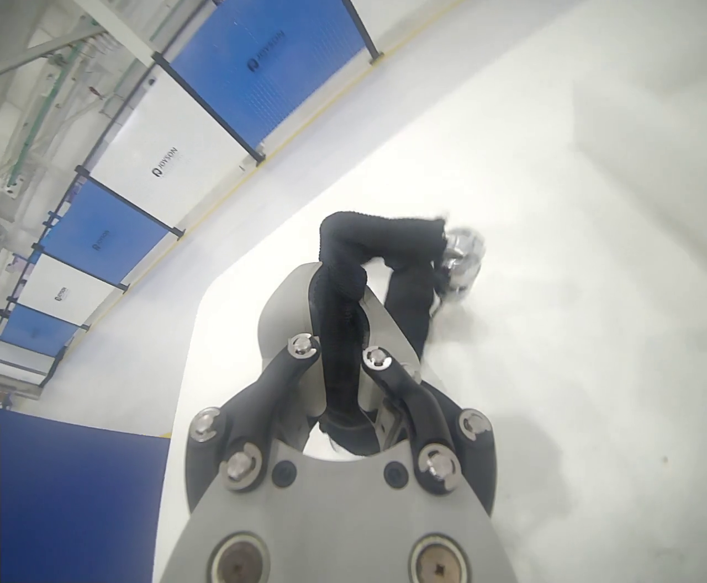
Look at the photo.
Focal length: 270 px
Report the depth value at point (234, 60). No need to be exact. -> Somewhere near 83 in.
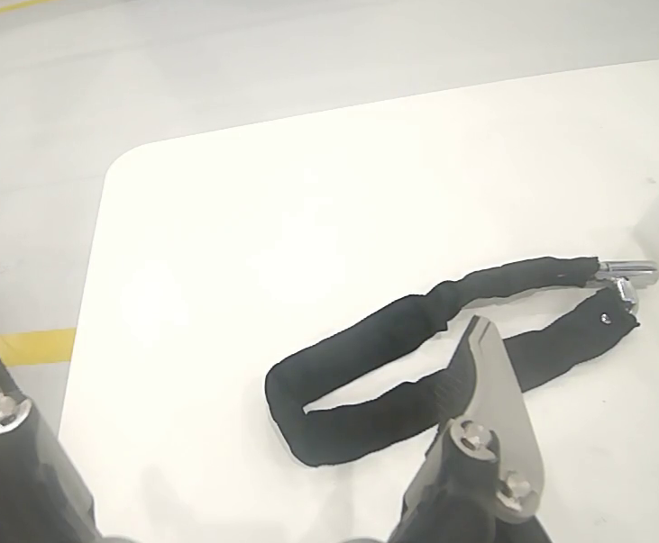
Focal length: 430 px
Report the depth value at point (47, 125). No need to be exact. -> Somewhere near 63 in.
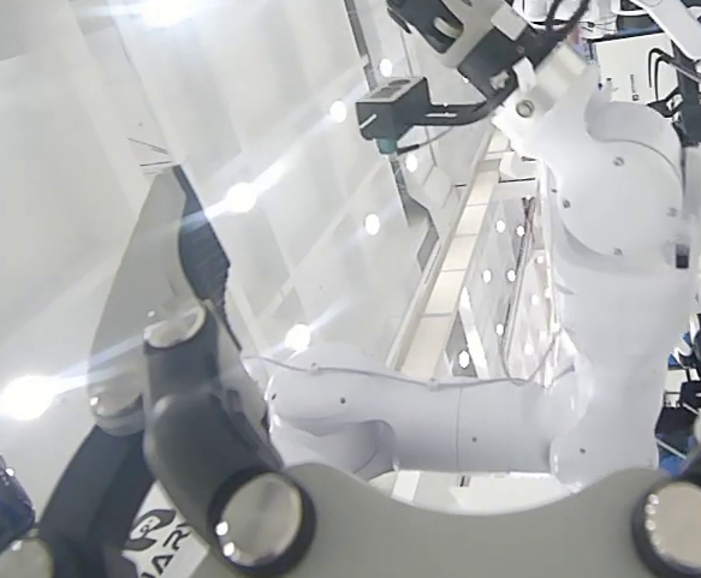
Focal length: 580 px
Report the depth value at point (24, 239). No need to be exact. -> Somewhere near 153 in.
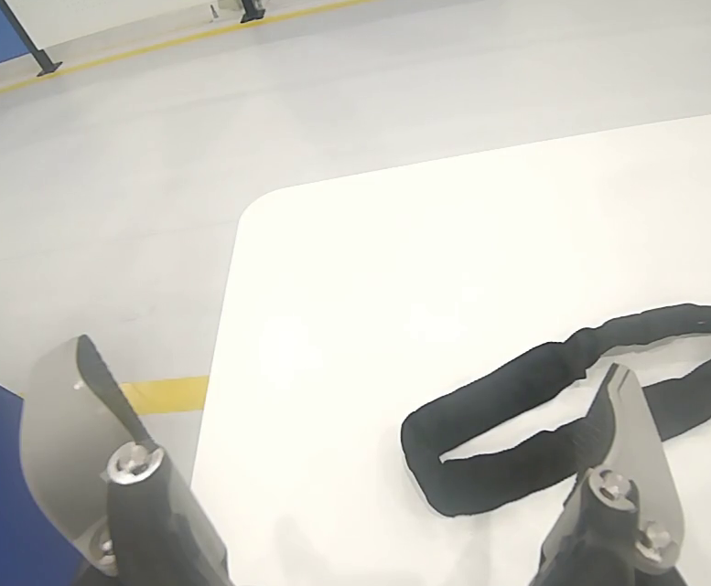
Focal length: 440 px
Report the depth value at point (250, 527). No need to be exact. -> Somewhere near 11 in.
